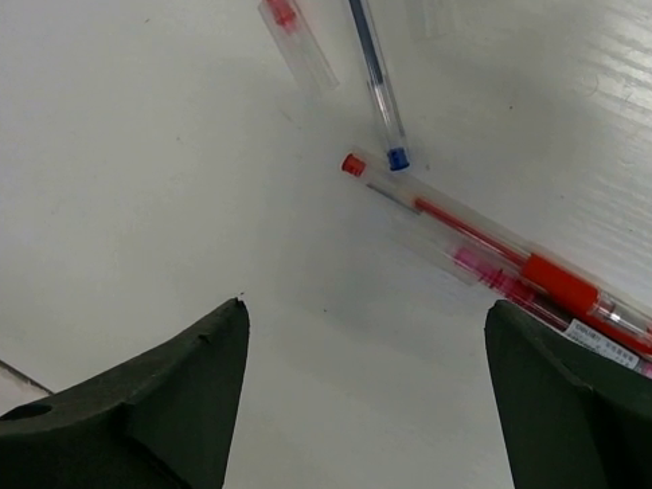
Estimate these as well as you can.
Operator: Estimate depth: the spot at <144, 143>.
Robot: around 0.259 m
Operator: Along the viewing direction, how far away is the red pens at pixel <542, 276>?
Robot: around 0.198 m
Operator: Is the spot at <139, 394> in front of the spot at <303, 200>, as seen from the camera?
Robot: yes
